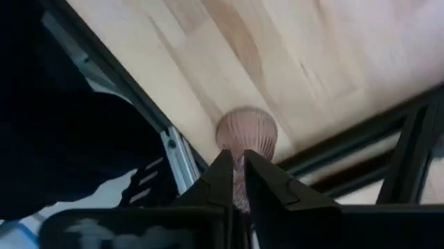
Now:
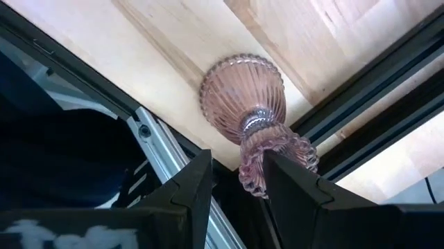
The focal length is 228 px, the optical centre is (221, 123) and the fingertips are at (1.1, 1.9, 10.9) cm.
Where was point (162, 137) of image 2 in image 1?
[183, 151]
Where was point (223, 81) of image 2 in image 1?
[234, 124]
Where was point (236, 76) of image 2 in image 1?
[244, 123]
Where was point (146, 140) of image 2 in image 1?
[171, 151]
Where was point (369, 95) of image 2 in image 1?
[337, 154]
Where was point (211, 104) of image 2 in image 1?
[223, 138]
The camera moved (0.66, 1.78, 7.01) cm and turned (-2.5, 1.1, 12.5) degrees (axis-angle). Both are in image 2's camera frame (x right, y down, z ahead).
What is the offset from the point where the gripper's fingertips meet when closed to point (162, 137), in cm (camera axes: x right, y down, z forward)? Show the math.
Same point in image 1: (183, 151)
Lens distortion: small
Corrected for the turn = (183, 151) rotated by (2.5, -1.1, -12.5) degrees = (185, 149)
Shift in x = 185 − 162 = 23 px
Pixels from centre = 185 − 221 = -36 px
Depth = (focal length × move right − pixels from centre × move ahead) ÷ shift = (228 × 0.66 − (-36) × 7.01) ÷ 23 = (150.48 − (-252.36)) ÷ 23 = 402.84 ÷ 23 = 17.5 cm
Right of the camera = (x − centre x) × depth ÷ focal length = (162 − 221) × 17.5 ÷ 228 = -4.5 cm
Down from the camera = (y − centre y) × depth ÷ focal length = (137 − 123) × 17.5 ÷ 228 = 1.1 cm
Offset = (right, down, depth) − fingertips = (-4.5, 1.1, 17.5) − (1.1, 1.9, 10.9) = (-5.6, -0.8, 6.6) cm
Between the fingers? no
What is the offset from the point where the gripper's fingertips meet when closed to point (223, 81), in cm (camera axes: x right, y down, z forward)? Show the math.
Same point in image 1: (234, 124)
Lens distortion: small
Corrected for the turn = (234, 124) rotated by (2.5, -1.1, -12.5) degrees = (228, 112)
Shift in y = 112 − 81 = 31 px
Pixels from centre = 112 − 123 = -11 px
Depth = (focal length × move down − pixels from centre × move ahead) ÷ shift = (228 × 1.78 − (-11) × 7.01) ÷ 31 = (405.84 − (-77.11)) ÷ 31 = 482.95 ÷ 31 = 15.6 cm
Right of the camera = (x − centre x) × depth ÷ focal length = (223 − 221) × 15.6 ÷ 228 = 0.1 cm
Down from the camera = (y − centre y) × depth ÷ focal length = (81 − 123) × 15.6 ÷ 228 = -2.9 cm
Offset = (right, down, depth) − fingertips = (0.1, -2.9, 15.6) − (1.1, 1.9, 10.9) = (-1.0, -4.8, 4.7) cm
Between the fingers? no
